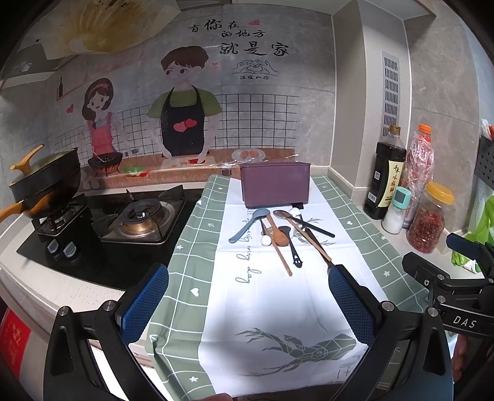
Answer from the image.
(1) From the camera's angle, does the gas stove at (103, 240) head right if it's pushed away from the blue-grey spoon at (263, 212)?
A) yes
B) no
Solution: B
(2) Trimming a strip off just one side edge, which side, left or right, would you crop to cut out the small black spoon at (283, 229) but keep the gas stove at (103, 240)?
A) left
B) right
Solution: B
